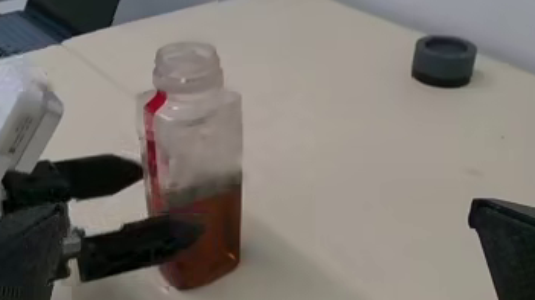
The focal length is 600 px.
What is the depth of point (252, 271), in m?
0.40
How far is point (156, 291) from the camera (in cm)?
38.9
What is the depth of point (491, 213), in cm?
9.8
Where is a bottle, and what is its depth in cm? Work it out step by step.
Pixel: (192, 165)
Opposite edges: (144, 167), (241, 163)
Size in the image = sqrt((241 - 144)**2 + (167 - 163)**2) = 97 px
Real size ~ 5.7 cm
Depth = focal length * real size / size in the image = 600 * 5.7 / 97 = 35.3 cm
